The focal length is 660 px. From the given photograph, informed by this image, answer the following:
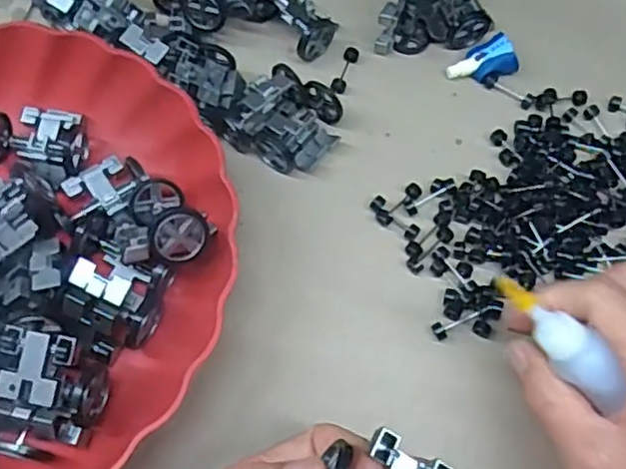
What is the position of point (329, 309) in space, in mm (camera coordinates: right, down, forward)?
(9, 38, 336)

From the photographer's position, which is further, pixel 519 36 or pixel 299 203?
pixel 519 36

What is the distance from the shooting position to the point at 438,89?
39.6 centimetres

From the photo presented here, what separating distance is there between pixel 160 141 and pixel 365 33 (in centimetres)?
14.7

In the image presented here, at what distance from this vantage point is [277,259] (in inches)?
13.62

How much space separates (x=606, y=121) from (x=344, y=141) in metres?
0.156

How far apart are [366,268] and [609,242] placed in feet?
0.432

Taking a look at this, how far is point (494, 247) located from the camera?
0.338 metres

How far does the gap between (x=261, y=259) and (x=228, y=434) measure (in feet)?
0.291

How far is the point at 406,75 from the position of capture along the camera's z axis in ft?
1.312

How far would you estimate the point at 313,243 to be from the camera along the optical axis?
35.0cm

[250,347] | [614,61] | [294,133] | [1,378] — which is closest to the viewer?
[1,378]

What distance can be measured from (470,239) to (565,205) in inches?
2.12

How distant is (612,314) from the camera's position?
246 mm

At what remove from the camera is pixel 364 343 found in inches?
12.95

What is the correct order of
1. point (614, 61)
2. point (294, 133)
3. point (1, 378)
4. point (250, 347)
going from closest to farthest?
point (1, 378)
point (250, 347)
point (294, 133)
point (614, 61)

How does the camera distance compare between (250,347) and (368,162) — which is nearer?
(250,347)

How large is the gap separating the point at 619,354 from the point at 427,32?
0.240 m

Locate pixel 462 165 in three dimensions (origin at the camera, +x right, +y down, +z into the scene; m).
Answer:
(0.085, -0.039, 0.373)

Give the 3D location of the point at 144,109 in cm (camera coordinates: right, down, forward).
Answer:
(-8.9, -6.6, 35.3)

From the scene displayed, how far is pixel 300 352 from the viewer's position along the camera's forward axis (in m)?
0.327

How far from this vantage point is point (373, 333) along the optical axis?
1.087 feet

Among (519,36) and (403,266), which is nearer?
(403,266)
